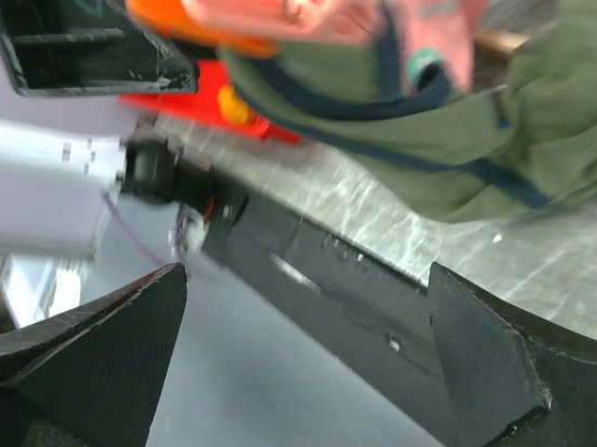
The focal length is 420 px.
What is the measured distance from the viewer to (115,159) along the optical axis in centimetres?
54.8

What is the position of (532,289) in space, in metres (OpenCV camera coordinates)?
(0.209, 0.059, 0.364)

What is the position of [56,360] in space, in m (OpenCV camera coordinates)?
(-0.045, 0.025, 0.079)

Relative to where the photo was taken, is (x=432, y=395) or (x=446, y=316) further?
(x=432, y=395)

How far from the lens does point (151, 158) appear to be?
22.39 inches

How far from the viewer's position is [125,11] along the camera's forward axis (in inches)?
6.83

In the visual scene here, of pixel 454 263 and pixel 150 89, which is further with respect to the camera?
pixel 454 263

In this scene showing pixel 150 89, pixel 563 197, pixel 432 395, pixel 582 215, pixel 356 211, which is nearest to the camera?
pixel 150 89

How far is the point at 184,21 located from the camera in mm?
155

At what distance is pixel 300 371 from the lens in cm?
50.5

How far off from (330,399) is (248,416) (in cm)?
13.4

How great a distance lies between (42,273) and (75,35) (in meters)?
1.017

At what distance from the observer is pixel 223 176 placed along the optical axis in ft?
2.181

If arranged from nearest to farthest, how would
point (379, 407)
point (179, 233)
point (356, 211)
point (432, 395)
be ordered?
1. point (432, 395)
2. point (379, 407)
3. point (356, 211)
4. point (179, 233)

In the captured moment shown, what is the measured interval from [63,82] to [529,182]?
1.027 ft

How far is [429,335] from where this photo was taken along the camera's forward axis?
0.413 metres

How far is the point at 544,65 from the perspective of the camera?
0.986 feet

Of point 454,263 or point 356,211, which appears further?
point 356,211

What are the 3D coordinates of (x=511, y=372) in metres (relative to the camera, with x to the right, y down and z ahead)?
(0.042, 0.030, 0.081)

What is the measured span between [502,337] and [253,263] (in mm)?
513

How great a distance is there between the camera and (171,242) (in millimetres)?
715

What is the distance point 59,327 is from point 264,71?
14.5cm
